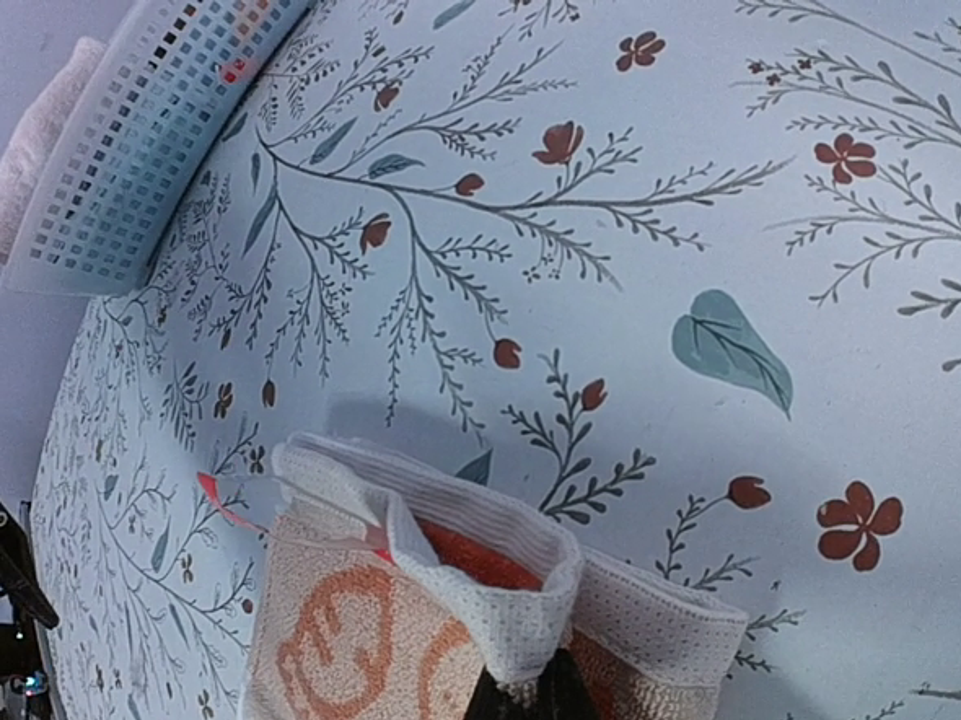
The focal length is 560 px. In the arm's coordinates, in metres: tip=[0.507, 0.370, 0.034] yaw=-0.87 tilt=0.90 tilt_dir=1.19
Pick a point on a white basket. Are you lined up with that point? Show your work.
White basket: pixel (183, 61)
Going straight down, the gripper lands at: (585, 653)
Gap right in the image ≈ -0.215 m
Gap up in the image ≈ 0.300 m
Image right, in the arm's axes = (cos(yaw), sin(yaw)) = (cos(-0.87), sin(-0.87)) = (0.645, -0.764)
Image up, in the arm's axes = (-sin(yaw), cos(yaw)) = (0.764, 0.645)
Move = gap right × image right + gap up × image up = -0.215 × (0.645, -0.764) + 0.300 × (0.764, 0.645) = (0.091, 0.358) m
New position = tip + move = (0.507, 0.370) + (0.091, 0.358) = (0.598, 0.728) m
Distance to move = √(0.091² + 0.358²) = 0.369 m
Lined up (within 0.02 m)? 0.369 ≥ 0.02, so no
